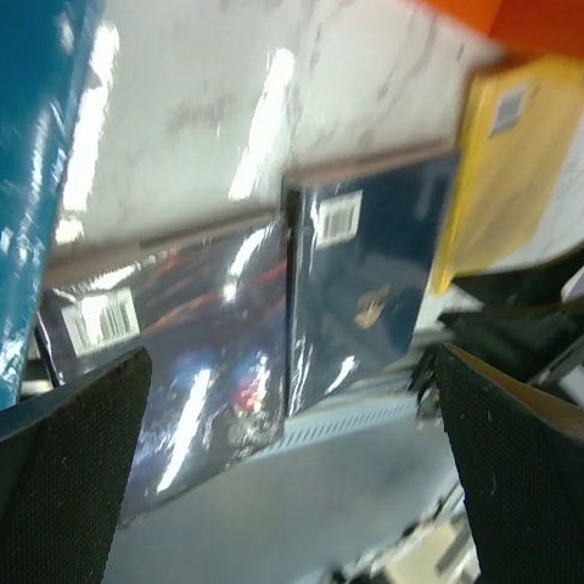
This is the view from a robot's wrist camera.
### Should I advise someone starting from the dark blue book near <365, 218> to search to the left in the image for the yellow book near <527, 104>?
no

### Suppose the dark blue book near <365, 218> leans over sideways onto the yellow book near <527, 104>. Which side of the dark blue book near <365, 218> should be propped, left or right, camera's view?
right

### Would the yellow book near <527, 104> have a smaller row number than the dark blue book near <365, 218> in an image array where row 0 is the top?
yes

